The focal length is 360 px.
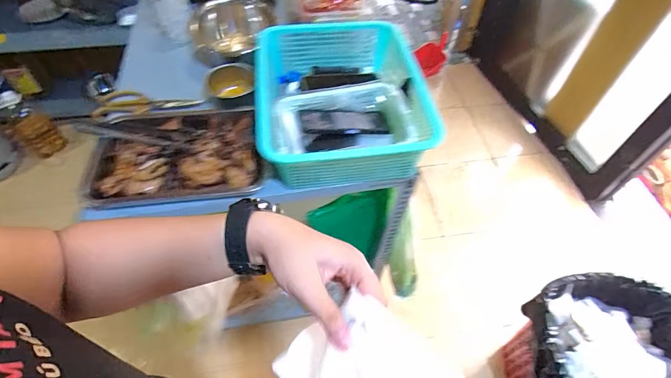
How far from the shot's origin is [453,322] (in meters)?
1.37

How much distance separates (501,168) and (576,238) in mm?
470

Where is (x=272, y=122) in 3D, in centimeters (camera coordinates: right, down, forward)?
(-11.0, -11.5, 62.8)

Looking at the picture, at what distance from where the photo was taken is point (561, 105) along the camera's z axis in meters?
1.86

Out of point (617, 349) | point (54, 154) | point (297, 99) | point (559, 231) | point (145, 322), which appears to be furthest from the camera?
point (54, 154)

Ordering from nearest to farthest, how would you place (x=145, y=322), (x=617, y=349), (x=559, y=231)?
(x=145, y=322), (x=617, y=349), (x=559, y=231)

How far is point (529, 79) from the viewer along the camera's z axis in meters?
2.00

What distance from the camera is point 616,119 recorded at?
1538 millimetres

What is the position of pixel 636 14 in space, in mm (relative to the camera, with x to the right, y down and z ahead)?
(1227, -710, 1476)

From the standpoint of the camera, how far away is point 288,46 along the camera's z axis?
2.626 feet

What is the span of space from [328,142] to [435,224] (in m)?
1.10

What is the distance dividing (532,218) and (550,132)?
2.106 feet

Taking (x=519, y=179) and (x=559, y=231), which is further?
(x=519, y=179)

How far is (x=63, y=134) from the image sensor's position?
5.785 ft

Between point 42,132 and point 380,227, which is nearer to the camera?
point 380,227

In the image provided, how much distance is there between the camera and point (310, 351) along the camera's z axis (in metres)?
0.36

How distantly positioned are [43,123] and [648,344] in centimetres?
246.9

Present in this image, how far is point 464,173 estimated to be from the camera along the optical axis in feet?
6.01

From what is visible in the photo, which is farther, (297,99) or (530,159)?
(530,159)

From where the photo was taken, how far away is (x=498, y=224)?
1.63 meters

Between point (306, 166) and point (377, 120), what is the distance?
211mm

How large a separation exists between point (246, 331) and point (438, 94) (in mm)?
1950

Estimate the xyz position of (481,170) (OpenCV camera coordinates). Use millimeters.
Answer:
(736, -93, 1829)
